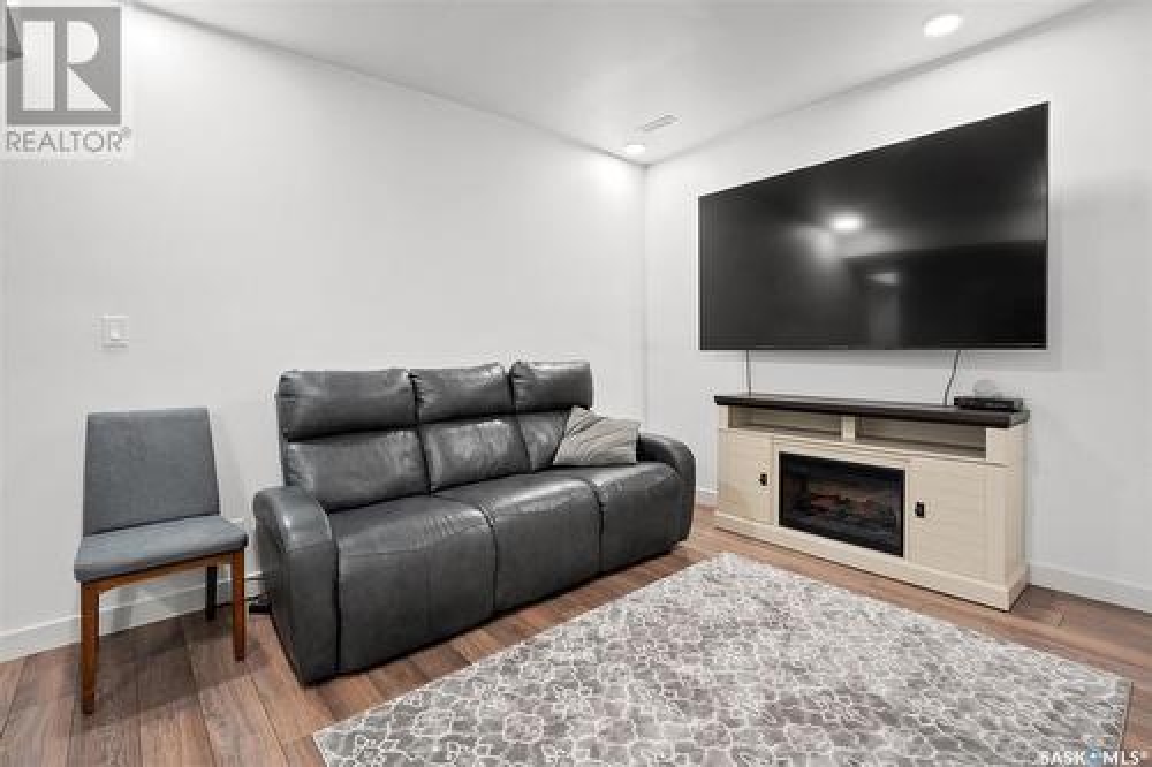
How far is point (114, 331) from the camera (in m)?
2.20
